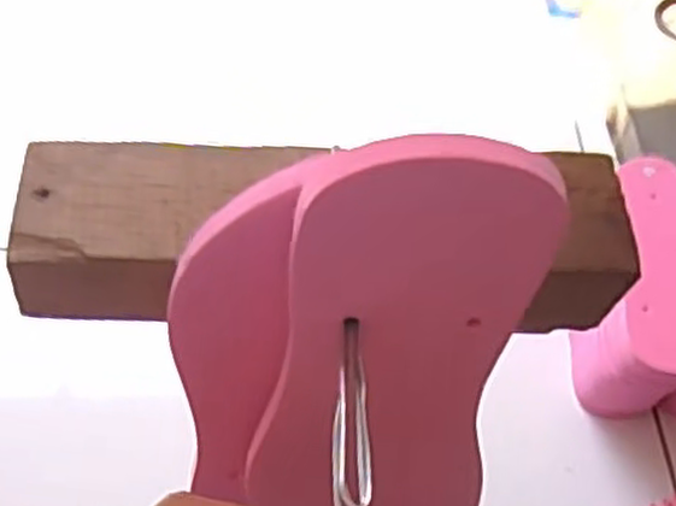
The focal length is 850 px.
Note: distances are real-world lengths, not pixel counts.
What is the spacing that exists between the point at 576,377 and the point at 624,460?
97 millimetres

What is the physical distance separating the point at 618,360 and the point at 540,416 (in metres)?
0.101

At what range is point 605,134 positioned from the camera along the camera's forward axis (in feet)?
3.645

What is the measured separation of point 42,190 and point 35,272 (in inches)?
1.15

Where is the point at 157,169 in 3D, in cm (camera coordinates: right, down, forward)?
(-6.7, -3.0, 30.7)

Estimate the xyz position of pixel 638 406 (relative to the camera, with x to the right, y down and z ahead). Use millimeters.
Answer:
(289, 155, 869)

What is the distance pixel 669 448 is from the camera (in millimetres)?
883

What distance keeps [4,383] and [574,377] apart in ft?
2.084

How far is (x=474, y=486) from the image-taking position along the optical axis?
0.350m

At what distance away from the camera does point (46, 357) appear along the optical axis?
1.008 m

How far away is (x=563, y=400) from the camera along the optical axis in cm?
86.8

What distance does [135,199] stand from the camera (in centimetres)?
29.5

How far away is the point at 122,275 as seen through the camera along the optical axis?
0.942 ft

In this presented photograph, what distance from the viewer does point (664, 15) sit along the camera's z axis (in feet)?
3.874

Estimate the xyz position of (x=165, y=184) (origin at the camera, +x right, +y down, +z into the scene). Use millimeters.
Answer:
(-63, -24, 302)

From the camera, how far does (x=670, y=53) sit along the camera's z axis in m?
1.145
